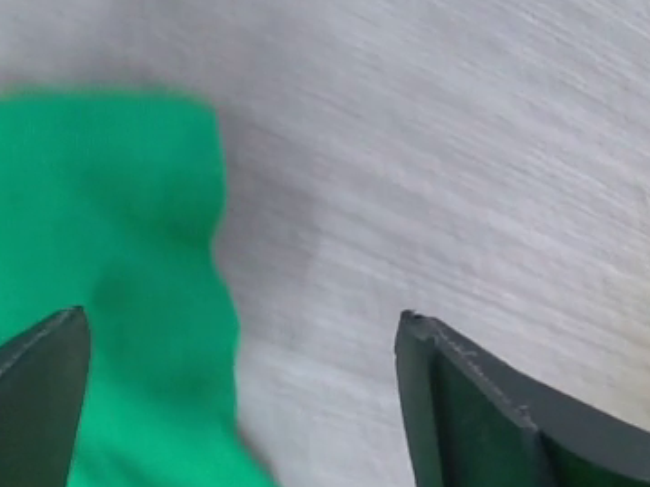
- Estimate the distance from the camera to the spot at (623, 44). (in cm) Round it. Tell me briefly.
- 22 centimetres, roughly.
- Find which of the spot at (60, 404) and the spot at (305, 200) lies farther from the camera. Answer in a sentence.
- The spot at (305, 200) is the more distant one.
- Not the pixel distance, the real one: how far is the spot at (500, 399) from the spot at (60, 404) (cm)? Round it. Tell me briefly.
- Estimated: 8 centimetres.
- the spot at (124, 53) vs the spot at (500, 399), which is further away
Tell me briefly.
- The spot at (124, 53), by depth.
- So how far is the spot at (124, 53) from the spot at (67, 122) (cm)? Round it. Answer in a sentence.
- They're about 2 centimetres apart.
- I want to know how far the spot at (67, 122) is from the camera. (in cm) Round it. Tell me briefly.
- Looks like 17 centimetres.
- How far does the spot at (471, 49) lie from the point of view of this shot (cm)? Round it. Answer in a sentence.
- I'd say 20 centimetres.
